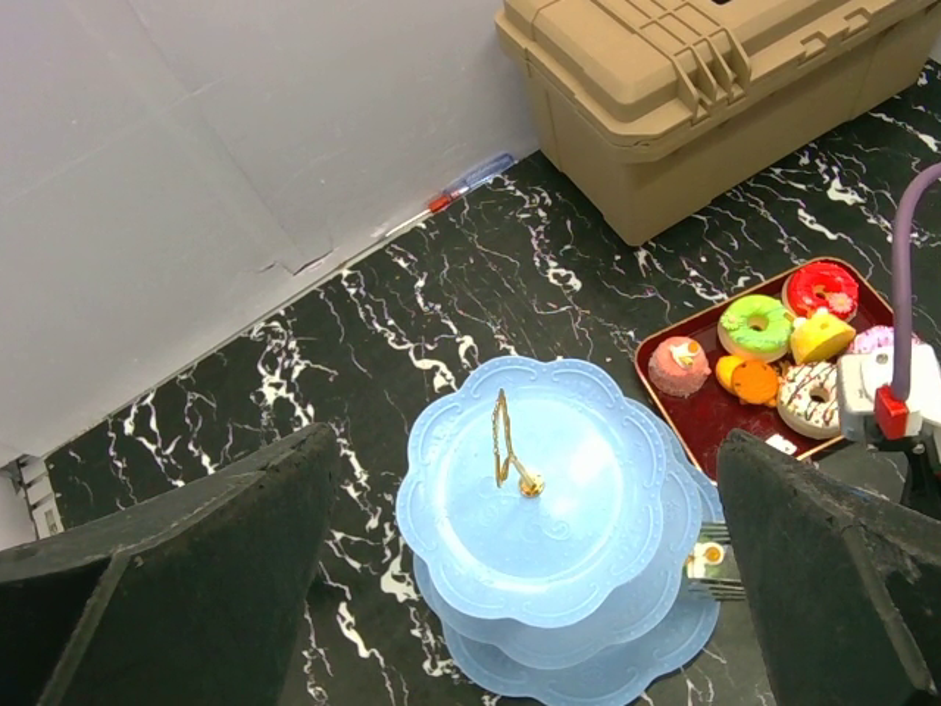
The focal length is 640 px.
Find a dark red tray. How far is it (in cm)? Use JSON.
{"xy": [705, 415], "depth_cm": 58.7}
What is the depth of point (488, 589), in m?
0.343
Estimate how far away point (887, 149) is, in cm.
71.0
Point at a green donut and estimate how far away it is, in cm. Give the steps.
Pixel: (760, 309)
Edge pixels: (725, 310), (788, 335)
Span in the image = sqrt((788 - 725)**2 + (335 - 310)**2) = 68 px
Real span ~ 6.1 cm
Distance = focal length * real span / span in the image = 640 * 6.1 / 68 = 57.4 cm
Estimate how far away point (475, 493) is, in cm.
36.8
